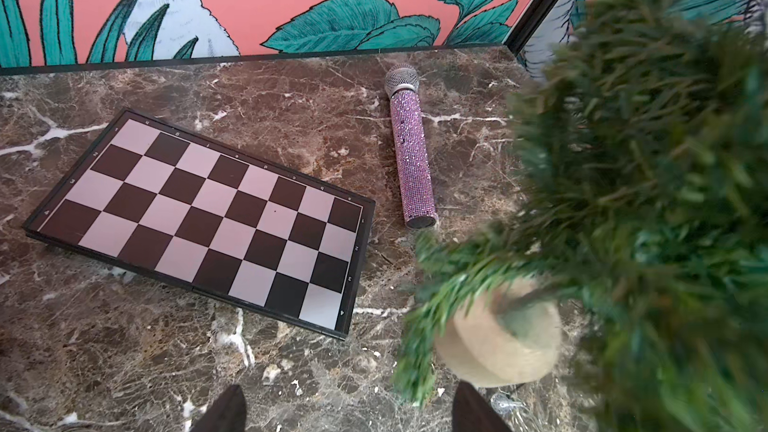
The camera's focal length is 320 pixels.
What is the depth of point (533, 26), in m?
0.663
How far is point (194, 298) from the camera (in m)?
0.290
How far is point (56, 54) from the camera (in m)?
0.384
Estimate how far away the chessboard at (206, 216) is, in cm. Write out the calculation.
Actual size ≈ 27.8 cm
Edges: (71, 170), (360, 269)
Apparent size = √((360 − 71)² + (269 − 170)²) = 305 px
Distance from the camera = focal length × actual size / apparent size = 320 × 27.8 / 305 = 29.2 cm
